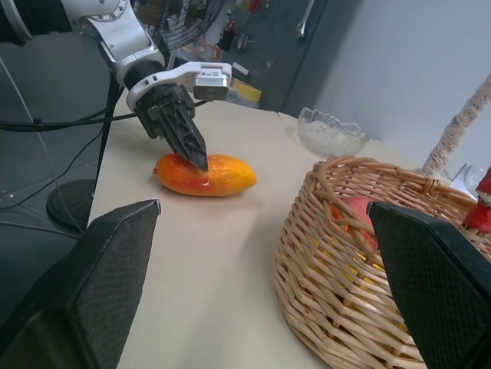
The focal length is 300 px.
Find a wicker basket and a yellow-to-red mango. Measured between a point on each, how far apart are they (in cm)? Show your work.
Wicker basket: pixel (331, 284), depth ≈ 19.5 cm
Yellow-to-red mango: pixel (229, 176), depth ≈ 31.9 cm
Offset across the image ≈ 10.2 cm
Depth offset = 31.9 - 19.5 = 12.4 cm
Straight-line distance = √(offset across the image² + depth offset²) = √(10.2² + 12.4²) = 16.1 cm
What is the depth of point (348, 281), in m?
0.183
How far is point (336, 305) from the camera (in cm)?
19.1
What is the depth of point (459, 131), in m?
0.294
